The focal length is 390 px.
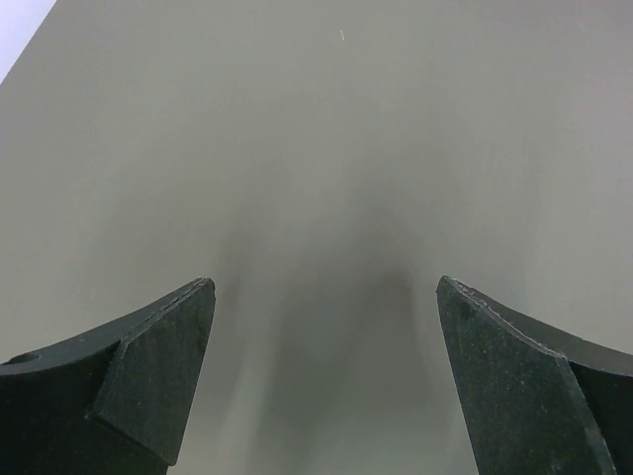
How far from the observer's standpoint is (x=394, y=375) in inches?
6.62

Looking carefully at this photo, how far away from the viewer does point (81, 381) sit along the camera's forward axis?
7.0 cm

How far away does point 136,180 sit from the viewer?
0.692 ft

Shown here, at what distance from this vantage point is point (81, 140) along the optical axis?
0.733 feet

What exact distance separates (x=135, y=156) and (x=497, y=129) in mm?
198

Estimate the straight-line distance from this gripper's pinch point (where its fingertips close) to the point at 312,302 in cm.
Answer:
3.4

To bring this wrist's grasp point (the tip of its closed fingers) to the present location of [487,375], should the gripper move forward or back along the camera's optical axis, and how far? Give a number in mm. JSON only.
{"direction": "back", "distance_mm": 47}

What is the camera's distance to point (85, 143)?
222mm

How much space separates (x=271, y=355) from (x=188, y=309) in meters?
0.065

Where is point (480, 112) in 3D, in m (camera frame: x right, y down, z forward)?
(0.084, -0.067, 0.205)

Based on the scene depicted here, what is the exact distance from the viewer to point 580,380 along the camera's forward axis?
6.5cm

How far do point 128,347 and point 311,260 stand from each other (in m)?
0.109

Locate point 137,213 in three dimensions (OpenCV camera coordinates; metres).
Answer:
(-0.098, -0.013, 0.205)

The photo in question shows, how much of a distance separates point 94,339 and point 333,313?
10.9cm

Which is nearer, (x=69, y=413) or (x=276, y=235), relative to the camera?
(x=69, y=413)

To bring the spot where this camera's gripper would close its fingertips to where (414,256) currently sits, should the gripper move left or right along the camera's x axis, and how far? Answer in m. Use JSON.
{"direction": "right", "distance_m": 0.043}

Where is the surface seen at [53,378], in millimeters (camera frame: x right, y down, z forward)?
(-44, 23, 63)

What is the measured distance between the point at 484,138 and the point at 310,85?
10.0 centimetres

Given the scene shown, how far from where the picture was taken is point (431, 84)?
0.213 meters

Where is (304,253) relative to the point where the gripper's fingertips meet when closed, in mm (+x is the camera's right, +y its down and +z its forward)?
(-9, -12, 40)

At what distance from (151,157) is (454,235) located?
16.7cm

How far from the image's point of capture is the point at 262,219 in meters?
0.197

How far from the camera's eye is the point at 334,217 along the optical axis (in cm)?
19.3

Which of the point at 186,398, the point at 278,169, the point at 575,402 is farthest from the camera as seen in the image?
the point at 278,169

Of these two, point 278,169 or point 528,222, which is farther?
point 278,169

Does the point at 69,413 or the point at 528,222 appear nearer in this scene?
the point at 69,413

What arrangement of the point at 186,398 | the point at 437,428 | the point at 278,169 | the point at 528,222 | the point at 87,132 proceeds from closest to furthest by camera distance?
the point at 186,398 → the point at 437,428 → the point at 528,222 → the point at 278,169 → the point at 87,132
